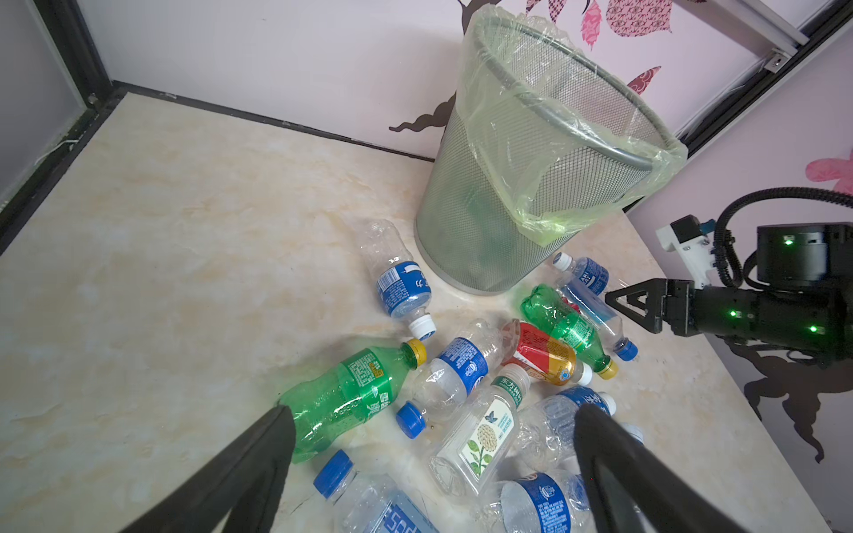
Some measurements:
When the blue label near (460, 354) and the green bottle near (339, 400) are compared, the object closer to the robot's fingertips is the green bottle.
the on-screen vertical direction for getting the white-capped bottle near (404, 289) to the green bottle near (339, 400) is down
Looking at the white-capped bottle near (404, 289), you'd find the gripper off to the right in this shot.
